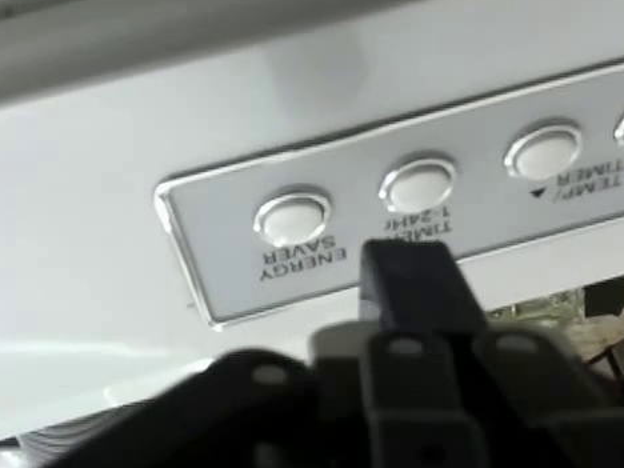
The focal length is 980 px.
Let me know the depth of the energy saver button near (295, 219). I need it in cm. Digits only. 19.2
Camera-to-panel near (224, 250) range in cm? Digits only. 19.7
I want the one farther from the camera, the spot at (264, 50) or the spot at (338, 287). spot at (338, 287)
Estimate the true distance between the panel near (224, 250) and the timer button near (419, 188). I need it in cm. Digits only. 4.1
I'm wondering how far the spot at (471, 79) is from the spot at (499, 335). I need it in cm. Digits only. 6.0
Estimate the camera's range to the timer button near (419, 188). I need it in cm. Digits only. 19.3
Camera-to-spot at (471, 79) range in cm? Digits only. 17.7
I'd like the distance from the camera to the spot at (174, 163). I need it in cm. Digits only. 17.6
